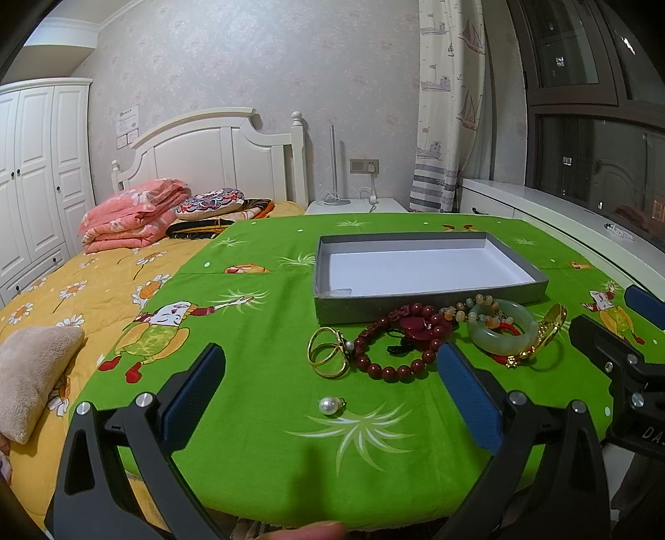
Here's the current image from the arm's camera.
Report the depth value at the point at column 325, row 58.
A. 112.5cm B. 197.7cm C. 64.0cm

A.

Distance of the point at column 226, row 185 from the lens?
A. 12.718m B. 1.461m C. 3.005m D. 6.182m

B.

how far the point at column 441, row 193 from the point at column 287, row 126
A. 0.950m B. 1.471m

A.

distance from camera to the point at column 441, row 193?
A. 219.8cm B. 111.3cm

B.

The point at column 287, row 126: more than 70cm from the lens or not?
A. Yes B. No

A.

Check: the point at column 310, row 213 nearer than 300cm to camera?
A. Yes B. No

A.

